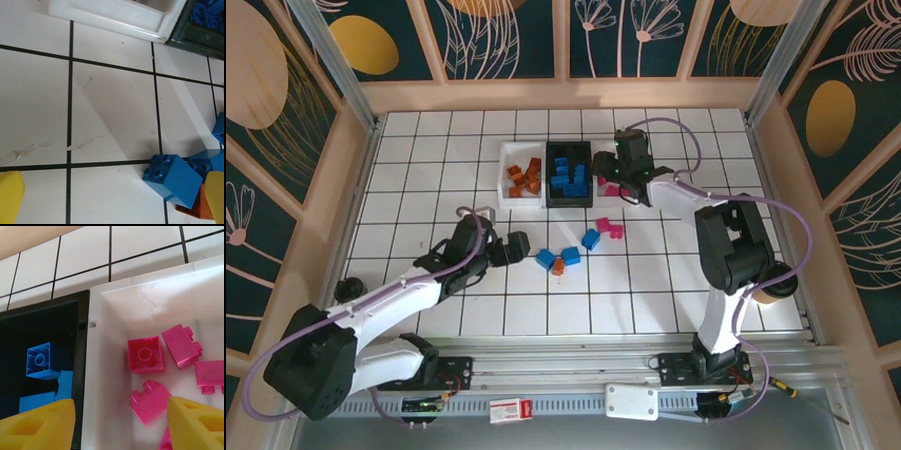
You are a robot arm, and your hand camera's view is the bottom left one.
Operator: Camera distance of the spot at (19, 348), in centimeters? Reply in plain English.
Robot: The camera sees the spot at (19, 348) at a depth of 21.3 cm.
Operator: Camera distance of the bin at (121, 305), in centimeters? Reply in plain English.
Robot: The camera sees the bin at (121, 305) at a depth of 16.1 cm.
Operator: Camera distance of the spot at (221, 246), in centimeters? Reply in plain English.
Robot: The camera sees the spot at (221, 246) at a depth of 20.5 cm.
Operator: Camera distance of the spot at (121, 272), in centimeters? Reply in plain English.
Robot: The camera sees the spot at (121, 272) at a depth of 25.1 cm.
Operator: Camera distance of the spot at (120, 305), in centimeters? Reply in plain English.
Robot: The camera sees the spot at (120, 305) at a depth of 16.1 cm.
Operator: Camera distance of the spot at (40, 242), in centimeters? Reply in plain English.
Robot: The camera sees the spot at (40, 242) at a depth of 35.8 cm.
